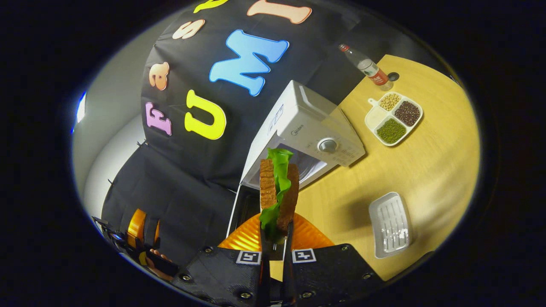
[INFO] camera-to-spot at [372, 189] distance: 0.266 meters.
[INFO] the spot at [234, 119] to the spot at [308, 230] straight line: 0.679 meters.
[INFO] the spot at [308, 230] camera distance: 0.096 meters.
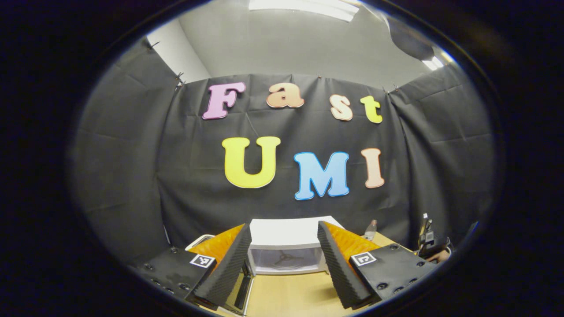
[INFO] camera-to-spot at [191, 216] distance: 0.692 meters.
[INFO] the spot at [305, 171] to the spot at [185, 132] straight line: 0.850 meters.
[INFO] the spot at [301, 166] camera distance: 0.834 meters.
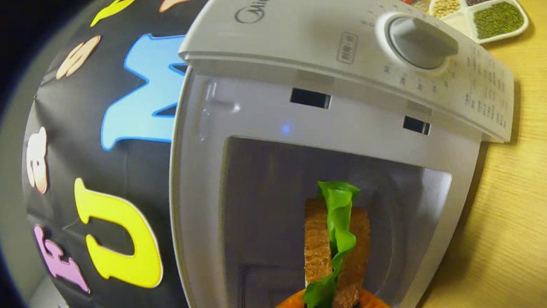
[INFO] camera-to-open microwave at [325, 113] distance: 0.122 meters.
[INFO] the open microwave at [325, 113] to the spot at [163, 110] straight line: 0.428 meters.
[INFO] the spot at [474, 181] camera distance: 0.148 meters.
